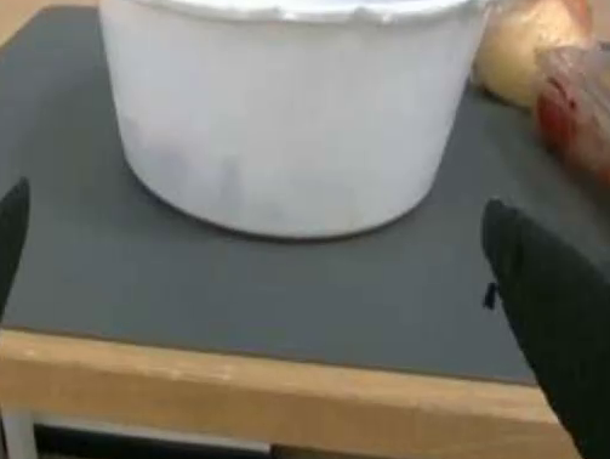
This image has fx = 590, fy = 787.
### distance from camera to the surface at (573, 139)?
38.3 cm

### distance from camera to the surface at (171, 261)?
28.0 cm

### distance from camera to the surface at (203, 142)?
27.8 cm

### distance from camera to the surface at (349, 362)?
24.4 cm

